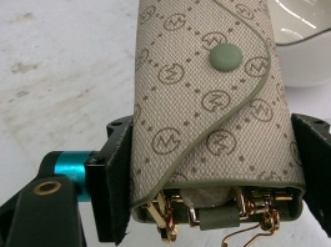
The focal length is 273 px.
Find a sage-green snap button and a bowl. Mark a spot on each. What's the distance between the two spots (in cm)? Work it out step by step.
Sage-green snap button: pixel (225, 56), depth ≈ 9.1 cm
Bowl: pixel (328, 44), depth ≈ 16.2 cm
Offset in the image plane ≈ 7.8 cm
Depth offset = 16.2 − 9.1 = 7.1 cm
Total distance = √(offset in the image plane² + depth offset²) = √(7.8² + 7.1²) = 10.5 cm
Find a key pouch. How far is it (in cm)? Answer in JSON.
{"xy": [210, 105], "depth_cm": 8.9}
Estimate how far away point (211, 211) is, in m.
0.087
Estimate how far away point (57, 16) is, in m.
0.275
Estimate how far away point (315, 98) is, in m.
0.231
